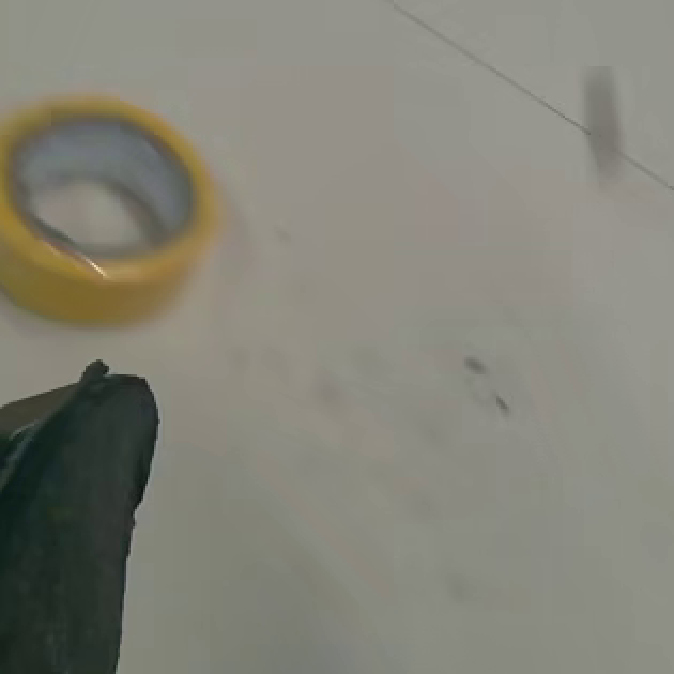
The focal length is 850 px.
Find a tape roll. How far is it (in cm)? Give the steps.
Position in the image: (110, 144)
Opposite edges: (100, 99), (100, 322)
Apparent size = 322 - 99 = 223 px
Physical size ~ 4.9 cm
Depth = focal length * physical size / apparent size = 850 * 4.9 / 223 = 18.7 cm
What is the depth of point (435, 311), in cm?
21.9
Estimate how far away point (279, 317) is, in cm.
19.7
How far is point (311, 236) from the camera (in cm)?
21.4
